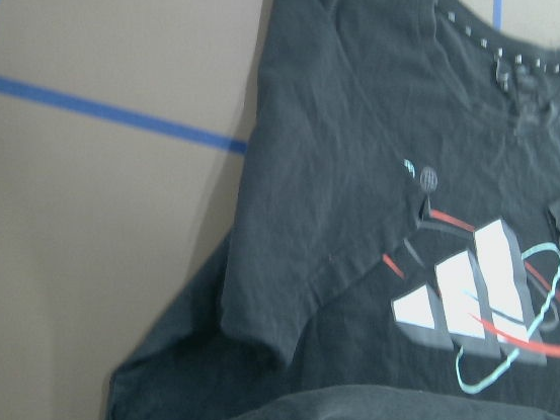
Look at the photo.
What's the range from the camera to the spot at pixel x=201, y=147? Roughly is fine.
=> about 12 in
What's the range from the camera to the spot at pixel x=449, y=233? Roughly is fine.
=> about 15 in
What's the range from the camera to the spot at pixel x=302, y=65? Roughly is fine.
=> about 14 in
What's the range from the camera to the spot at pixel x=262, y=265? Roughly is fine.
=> about 12 in
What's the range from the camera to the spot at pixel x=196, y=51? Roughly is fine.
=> about 13 in
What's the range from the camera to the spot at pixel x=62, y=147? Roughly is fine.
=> about 11 in
